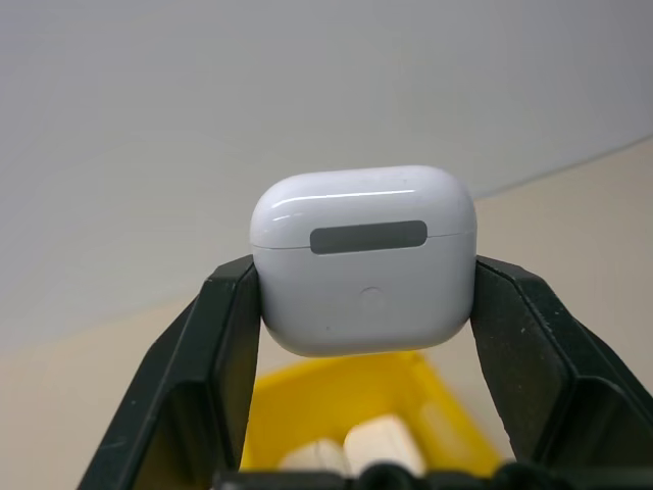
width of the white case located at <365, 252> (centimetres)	4.8
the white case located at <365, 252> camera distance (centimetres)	8.5
